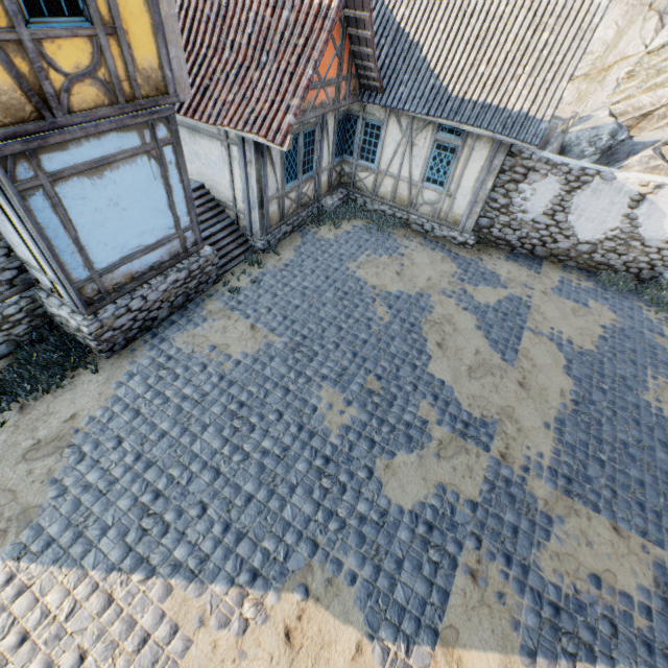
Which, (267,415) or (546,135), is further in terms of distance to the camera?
(546,135)

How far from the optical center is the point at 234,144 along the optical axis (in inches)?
319

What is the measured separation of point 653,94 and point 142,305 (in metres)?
24.4

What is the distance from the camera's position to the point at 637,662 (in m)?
4.62

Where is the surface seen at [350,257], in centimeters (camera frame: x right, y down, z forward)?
(50, -237, 1033)

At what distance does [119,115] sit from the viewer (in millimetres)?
5418

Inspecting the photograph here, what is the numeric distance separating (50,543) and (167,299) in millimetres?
4763

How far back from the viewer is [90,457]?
18.6 ft

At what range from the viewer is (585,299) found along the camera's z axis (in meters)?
10.1

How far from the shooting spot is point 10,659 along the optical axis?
405cm

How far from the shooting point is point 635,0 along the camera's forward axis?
23.0 m

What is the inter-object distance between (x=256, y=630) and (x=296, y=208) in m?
10.2

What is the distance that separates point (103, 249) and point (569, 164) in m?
11.7

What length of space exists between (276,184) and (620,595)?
36.0 ft

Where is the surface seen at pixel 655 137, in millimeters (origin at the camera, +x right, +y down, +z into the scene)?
(14634, -8942, 15180)

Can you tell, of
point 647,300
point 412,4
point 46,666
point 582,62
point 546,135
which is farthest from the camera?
point 582,62

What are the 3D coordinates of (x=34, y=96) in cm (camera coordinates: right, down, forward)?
(-401, -318, 448)

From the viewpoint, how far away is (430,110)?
9.31m

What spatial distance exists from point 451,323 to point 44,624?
9113 millimetres

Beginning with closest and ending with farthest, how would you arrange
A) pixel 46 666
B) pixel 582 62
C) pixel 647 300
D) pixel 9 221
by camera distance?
pixel 46 666
pixel 9 221
pixel 647 300
pixel 582 62

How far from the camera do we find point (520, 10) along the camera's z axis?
8.50m

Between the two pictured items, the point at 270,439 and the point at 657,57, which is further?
the point at 657,57

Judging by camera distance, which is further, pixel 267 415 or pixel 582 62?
pixel 582 62
